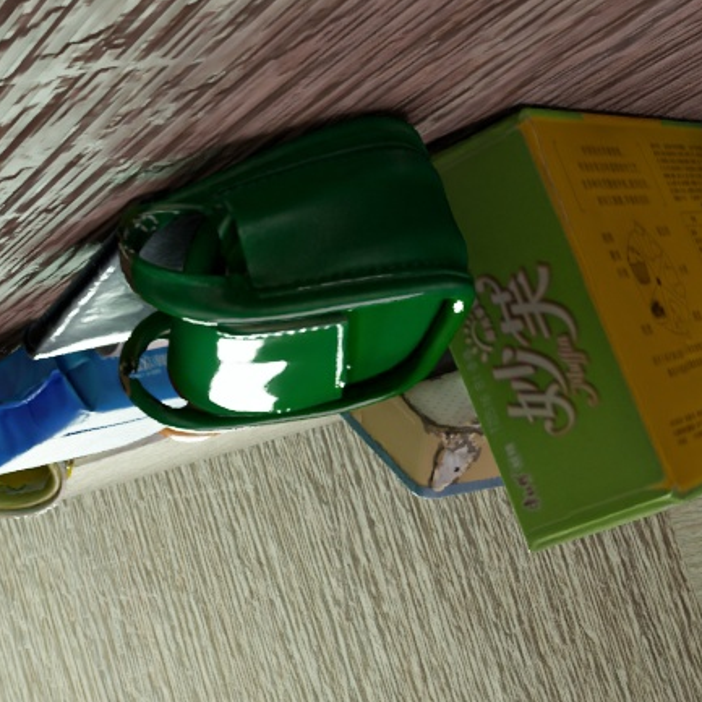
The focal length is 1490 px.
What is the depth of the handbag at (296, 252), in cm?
52.3
